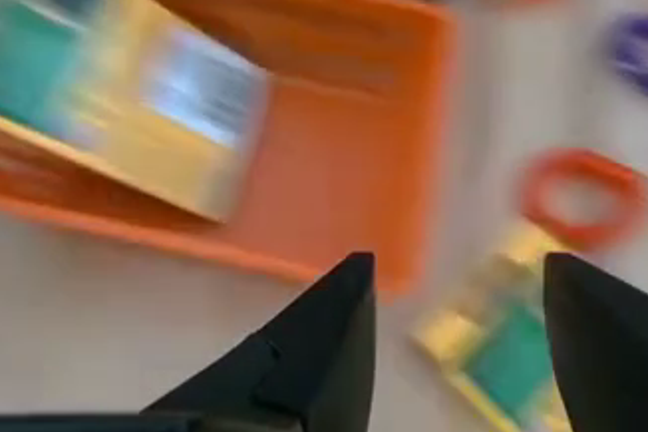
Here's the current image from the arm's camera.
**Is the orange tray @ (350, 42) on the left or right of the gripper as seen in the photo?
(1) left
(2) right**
1

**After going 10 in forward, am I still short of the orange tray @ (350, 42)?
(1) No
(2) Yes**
1

